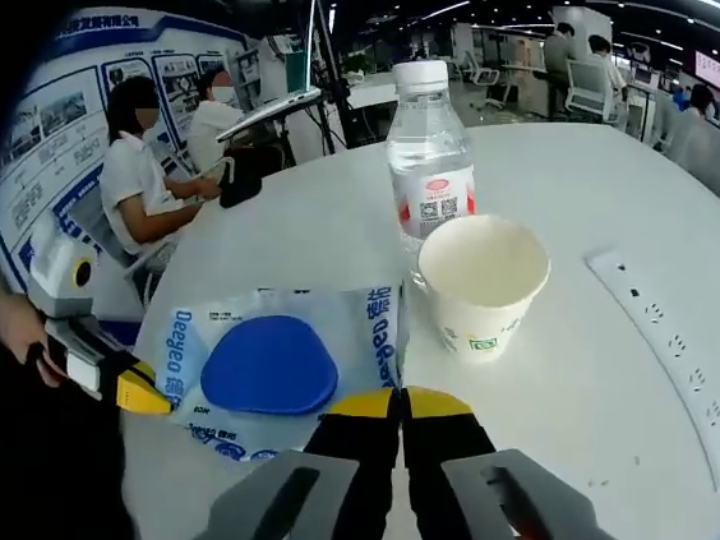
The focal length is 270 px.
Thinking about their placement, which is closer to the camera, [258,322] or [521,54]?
[258,322]

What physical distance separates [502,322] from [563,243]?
0.609ft

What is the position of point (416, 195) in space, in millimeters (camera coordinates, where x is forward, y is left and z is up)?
(163, -35, 47)

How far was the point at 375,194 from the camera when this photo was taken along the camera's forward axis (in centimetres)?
38.0

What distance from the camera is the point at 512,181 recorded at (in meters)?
0.33

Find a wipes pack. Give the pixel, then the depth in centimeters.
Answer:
(270, 363), 18.4 centimeters

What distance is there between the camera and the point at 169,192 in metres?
1.00

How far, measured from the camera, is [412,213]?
174 millimetres

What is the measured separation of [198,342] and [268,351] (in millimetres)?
82

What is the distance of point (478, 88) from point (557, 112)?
1.64 m

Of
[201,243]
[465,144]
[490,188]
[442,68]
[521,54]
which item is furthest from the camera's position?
[521,54]

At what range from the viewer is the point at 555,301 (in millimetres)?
188

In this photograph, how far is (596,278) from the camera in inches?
7.36

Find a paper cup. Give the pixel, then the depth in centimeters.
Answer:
(483, 282), 12.9 centimeters

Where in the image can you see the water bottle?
(430,167)

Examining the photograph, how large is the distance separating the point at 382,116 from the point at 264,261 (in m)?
1.97

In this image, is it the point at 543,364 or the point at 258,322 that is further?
the point at 258,322

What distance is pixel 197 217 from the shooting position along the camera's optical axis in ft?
1.73

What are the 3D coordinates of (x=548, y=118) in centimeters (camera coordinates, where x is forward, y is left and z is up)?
(232.5, -223.1, 189.2)

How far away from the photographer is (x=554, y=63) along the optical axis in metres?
1.69
